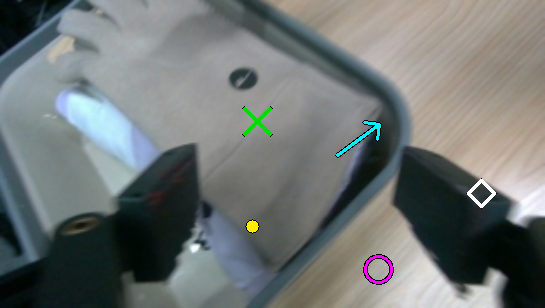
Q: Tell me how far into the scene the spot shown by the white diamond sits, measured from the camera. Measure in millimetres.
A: 64 mm
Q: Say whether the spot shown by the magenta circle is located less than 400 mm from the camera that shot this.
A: Yes
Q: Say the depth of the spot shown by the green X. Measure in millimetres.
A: 136 mm
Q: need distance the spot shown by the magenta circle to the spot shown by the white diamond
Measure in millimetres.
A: 138 mm
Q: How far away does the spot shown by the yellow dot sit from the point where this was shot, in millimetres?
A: 122 mm
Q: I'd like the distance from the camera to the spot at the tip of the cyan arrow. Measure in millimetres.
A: 139 mm
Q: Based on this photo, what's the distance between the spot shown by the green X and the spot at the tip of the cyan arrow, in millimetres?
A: 61 mm
